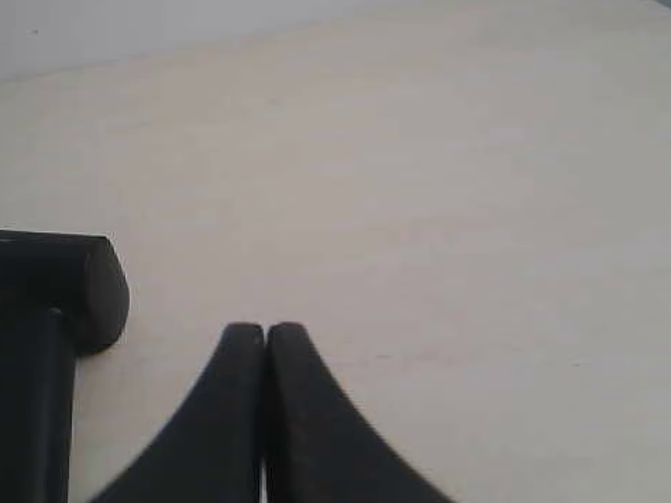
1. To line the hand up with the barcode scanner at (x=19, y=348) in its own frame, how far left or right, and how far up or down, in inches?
Shift 4.4in left and 4.4in down.
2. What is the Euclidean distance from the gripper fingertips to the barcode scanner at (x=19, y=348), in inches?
Around 9.3in to the barcode scanner at (x=19, y=348).
